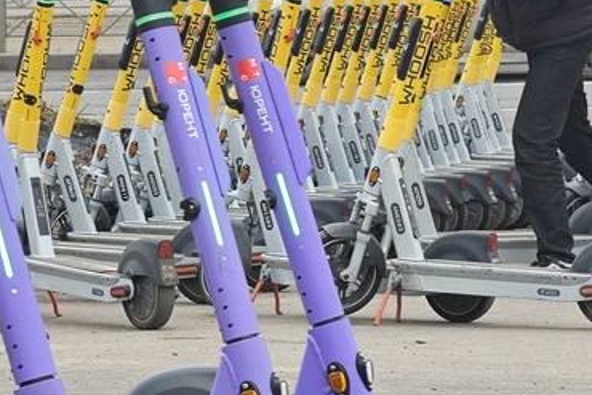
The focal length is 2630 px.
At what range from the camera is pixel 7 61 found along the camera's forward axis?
89.5ft

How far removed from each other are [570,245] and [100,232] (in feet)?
8.09

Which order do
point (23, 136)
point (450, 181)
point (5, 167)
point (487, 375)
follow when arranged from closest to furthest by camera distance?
point (5, 167) → point (487, 375) → point (23, 136) → point (450, 181)

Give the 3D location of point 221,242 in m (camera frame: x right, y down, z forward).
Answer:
(-0.15, 0.09, 5.22)

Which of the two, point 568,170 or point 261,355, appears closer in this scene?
point 261,355

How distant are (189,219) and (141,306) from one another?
5085 millimetres

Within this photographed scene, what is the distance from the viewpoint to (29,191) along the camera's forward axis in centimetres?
1076

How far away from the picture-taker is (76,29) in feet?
77.2

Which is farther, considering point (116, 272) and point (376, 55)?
point (376, 55)

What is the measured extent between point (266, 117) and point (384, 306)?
16.6ft

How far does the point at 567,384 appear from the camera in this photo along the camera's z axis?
340 inches

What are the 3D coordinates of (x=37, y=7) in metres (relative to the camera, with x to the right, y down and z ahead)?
(-1.07, -0.79, 10.85)

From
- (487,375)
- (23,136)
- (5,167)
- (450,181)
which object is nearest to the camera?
(5,167)

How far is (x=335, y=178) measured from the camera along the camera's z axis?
1340 cm

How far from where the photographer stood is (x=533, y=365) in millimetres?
9117

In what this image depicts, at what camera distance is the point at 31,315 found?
4.91 metres

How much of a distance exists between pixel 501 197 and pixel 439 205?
1.04 metres

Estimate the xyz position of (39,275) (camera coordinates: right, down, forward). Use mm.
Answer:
(-1022, 312, 10489)

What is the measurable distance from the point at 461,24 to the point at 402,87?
3.57 meters

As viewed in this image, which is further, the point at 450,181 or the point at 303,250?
the point at 450,181

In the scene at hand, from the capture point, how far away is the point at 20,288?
16.1ft

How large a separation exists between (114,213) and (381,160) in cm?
206

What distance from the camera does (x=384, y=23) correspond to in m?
13.9
